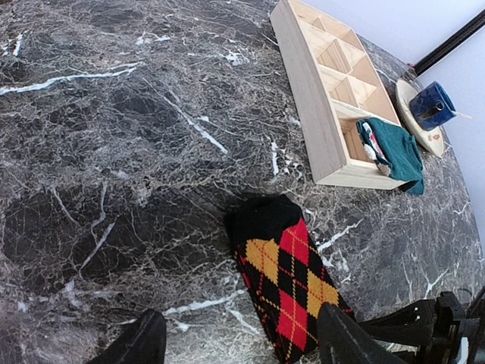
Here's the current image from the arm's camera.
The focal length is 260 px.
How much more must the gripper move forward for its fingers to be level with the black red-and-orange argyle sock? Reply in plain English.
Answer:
About 10.0 centimetres.
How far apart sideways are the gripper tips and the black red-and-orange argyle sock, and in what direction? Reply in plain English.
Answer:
Around 4.2 centimetres to the right.
